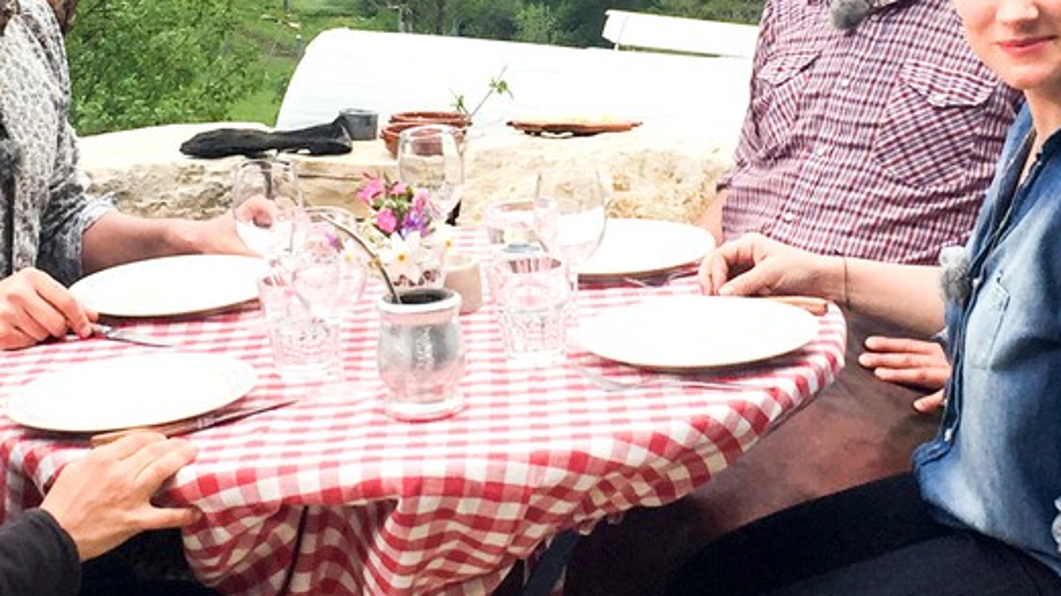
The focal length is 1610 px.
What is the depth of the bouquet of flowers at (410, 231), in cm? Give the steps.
Opposite edges: (398, 179), (399, 287)
True size ≈ 14.7 cm
Apparent size = √((399 − 398)² + (287 − 179)²) = 108 px
Depth = focal length × true size / apparent size = 1610 × 14.7 / 108 = 219.1 cm
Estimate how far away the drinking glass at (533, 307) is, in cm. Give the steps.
Opposite edges: (520, 245), (543, 368)
True size ≈ 16.4 cm
Apparent size = √((543 − 520)² + (368 − 245)²) = 125 px
Depth = focal length × true size / apparent size = 1610 × 16.4 / 125 = 211.2 cm
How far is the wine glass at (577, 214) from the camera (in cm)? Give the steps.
Opposite edges: (571, 167), (571, 273)
True size ≈ 15.3 cm
Apparent size = 273 − 167 = 106 px
Depth = focal length × true size / apparent size = 1610 × 15.3 / 106 = 232.4 cm
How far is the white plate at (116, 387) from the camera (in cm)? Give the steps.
Opposite edges: (5, 407), (256, 373)
True size ≈ 30.9 cm
Apparent size = √((256 − 5)² + (407 − 373)²) = 253 px
Depth = focal length × true size / apparent size = 1610 × 30.9 / 253 = 196.6 cm
